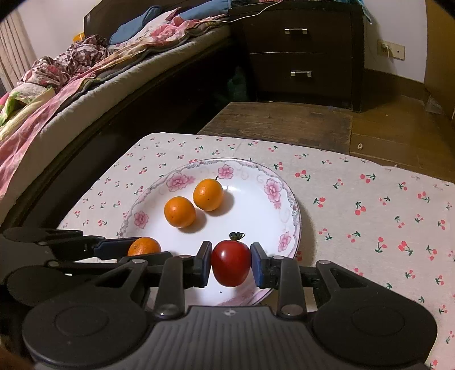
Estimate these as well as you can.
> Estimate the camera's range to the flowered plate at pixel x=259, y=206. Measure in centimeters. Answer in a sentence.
Along the camera's viewing axis, the flowered plate at pixel x=259, y=206 is 22.4 cm out.
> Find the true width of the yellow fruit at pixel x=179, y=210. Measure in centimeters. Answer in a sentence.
Edge to edge, the yellow fruit at pixel x=179, y=210 spans 3.2 cm.
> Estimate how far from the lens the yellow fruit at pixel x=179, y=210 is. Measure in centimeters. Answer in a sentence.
Measured from the camera, the yellow fruit at pixel x=179, y=210 is 21.5 cm away.
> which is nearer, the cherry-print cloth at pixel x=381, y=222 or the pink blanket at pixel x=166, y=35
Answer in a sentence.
For the cherry-print cloth at pixel x=381, y=222 versus the pink blanket at pixel x=166, y=35, closer to the camera is the cherry-print cloth.
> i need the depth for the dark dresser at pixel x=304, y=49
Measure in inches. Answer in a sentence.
The dark dresser at pixel x=304, y=49 lies at roughly 26.6 in from the camera.
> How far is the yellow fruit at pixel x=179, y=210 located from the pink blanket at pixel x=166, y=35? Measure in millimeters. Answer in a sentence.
As the crow flies, the yellow fruit at pixel x=179, y=210 to the pink blanket at pixel x=166, y=35 is 644 mm.
